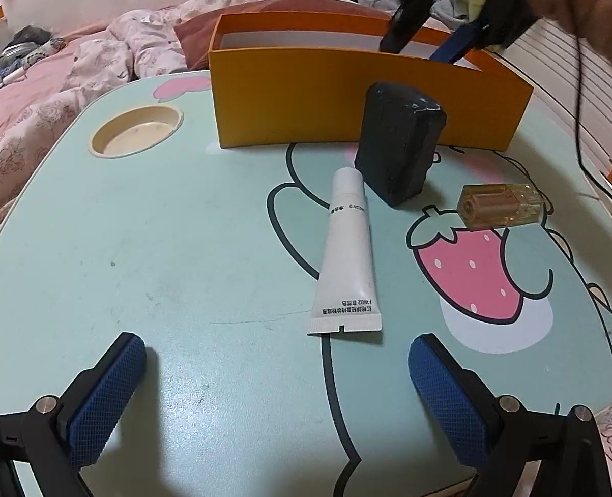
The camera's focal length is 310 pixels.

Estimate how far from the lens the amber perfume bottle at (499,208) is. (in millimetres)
around 160 mm
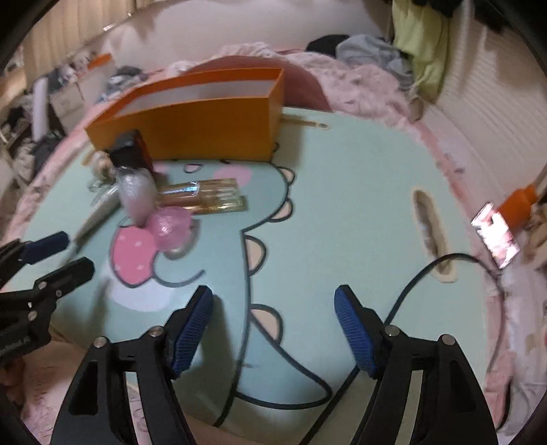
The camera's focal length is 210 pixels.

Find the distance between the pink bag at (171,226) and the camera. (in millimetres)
around 138 mm
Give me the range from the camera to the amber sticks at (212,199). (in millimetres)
around 148 mm
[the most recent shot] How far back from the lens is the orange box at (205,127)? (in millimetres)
around 165 mm
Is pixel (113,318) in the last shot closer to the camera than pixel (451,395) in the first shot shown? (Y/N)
N
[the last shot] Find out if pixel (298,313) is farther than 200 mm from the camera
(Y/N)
N
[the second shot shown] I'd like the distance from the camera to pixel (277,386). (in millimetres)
around 92 mm
